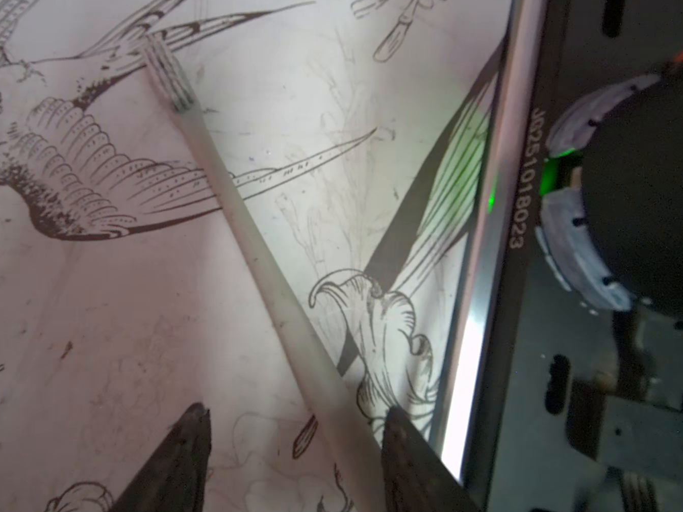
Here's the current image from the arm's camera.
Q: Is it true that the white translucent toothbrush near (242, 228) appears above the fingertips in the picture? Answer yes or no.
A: Yes.
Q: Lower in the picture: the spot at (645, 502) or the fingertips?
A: In the picture, the spot at (645, 502) appears lower than the fingertips.
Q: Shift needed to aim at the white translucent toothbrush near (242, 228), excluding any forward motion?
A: It needs 1.8 cm left and 3.8 cm up.
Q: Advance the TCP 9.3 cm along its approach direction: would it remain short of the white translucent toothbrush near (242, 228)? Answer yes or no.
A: no
